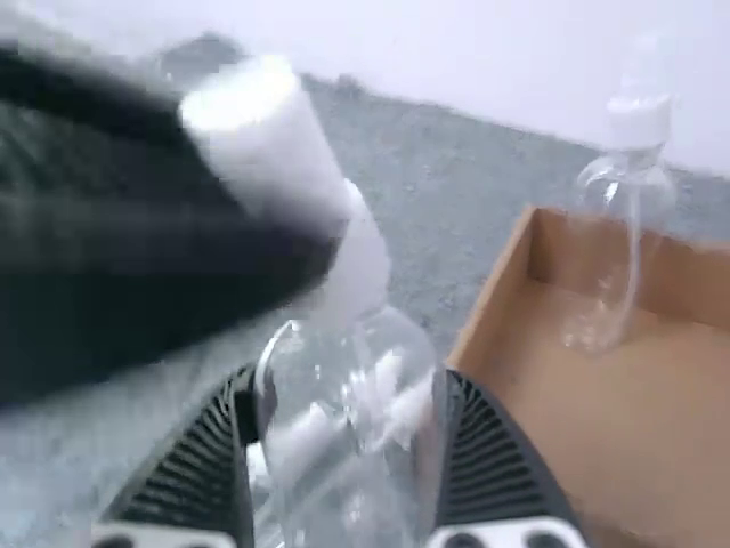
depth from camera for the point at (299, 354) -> 114 millimetres
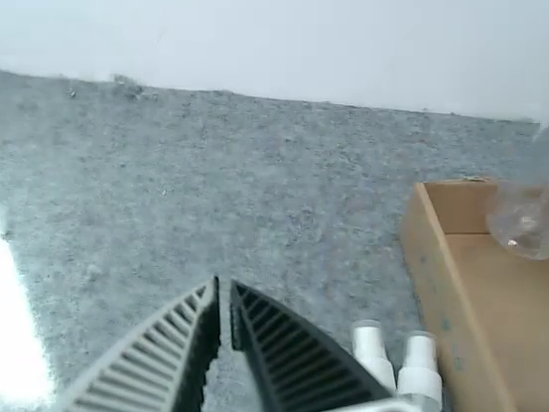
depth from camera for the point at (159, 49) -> 567 millimetres
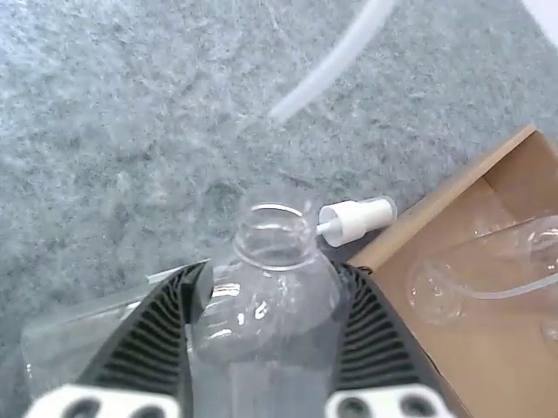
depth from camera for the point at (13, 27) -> 208 millimetres
